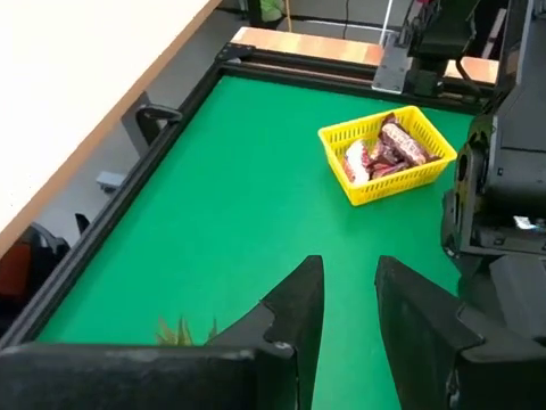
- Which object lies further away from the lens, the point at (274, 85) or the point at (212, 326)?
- The point at (274, 85).
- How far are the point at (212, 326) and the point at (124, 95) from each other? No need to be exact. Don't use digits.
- Forty-three centimetres.
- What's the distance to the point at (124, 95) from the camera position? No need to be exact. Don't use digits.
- Sixty-four centimetres.
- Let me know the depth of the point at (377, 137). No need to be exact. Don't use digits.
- Fifty-two centimetres.
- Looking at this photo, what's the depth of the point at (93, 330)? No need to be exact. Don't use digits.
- Forty-two centimetres.
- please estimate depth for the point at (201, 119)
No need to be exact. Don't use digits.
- Sixty-two centimetres.
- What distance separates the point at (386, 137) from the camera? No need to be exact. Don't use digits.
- Forty-nine centimetres.
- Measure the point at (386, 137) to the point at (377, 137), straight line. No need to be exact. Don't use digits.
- Four centimetres.
